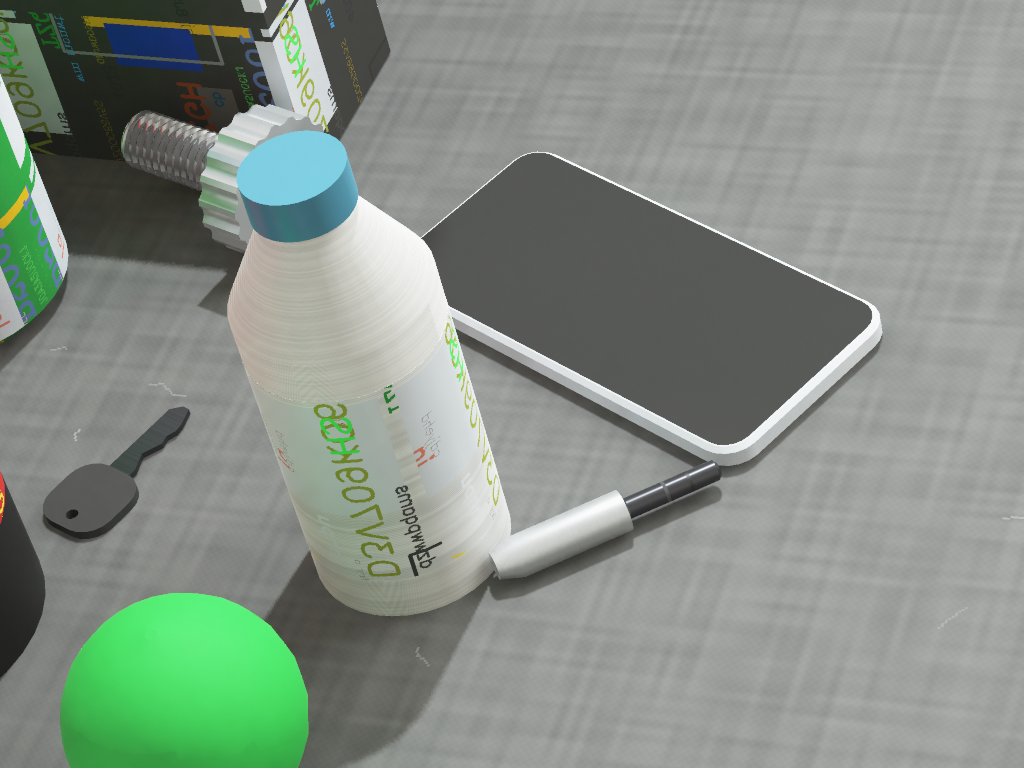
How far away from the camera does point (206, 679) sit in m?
0.890

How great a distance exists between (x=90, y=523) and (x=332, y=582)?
0.293 feet

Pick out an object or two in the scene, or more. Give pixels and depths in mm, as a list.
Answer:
- phone (645,307): 1038 mm
- bottle (362,386): 916 mm

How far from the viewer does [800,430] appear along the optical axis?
998mm

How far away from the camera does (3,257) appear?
107.7 cm

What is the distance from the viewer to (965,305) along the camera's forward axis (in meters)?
1.022

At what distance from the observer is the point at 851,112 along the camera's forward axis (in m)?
1.097

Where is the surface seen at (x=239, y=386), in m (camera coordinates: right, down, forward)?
(-0.085, 0.001, 1.062)

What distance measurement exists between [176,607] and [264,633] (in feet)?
0.080

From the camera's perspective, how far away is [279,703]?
90.0 cm

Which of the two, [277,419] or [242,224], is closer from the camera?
[277,419]

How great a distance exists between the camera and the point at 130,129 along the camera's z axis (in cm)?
111.6

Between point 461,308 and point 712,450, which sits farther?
point 461,308

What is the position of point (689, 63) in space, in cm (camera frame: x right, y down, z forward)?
(5.9, -10.6, 113.3)

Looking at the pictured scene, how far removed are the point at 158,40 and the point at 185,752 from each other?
30.4cm

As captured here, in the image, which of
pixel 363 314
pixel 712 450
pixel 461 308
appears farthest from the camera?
pixel 461 308

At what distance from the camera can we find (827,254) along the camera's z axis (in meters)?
1.051

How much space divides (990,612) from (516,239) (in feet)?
0.719
